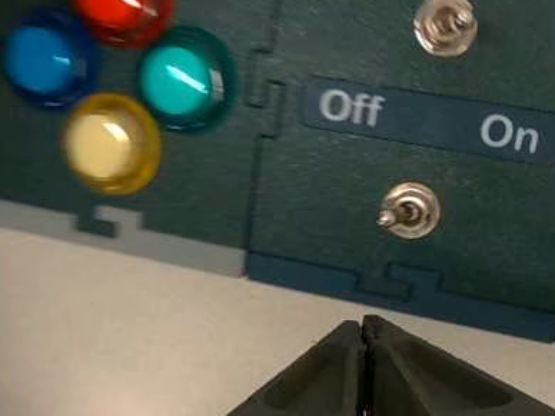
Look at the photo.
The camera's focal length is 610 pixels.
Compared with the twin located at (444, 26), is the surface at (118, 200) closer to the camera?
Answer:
No.
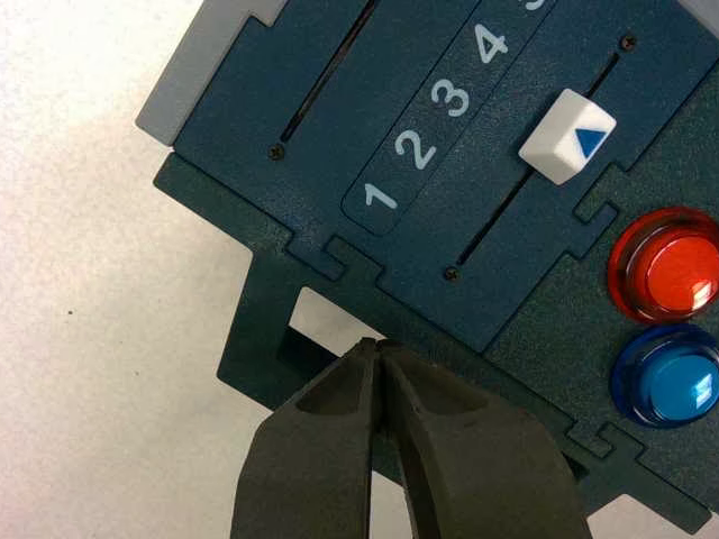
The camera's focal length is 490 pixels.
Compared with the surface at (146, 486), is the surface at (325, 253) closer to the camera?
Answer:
Yes.
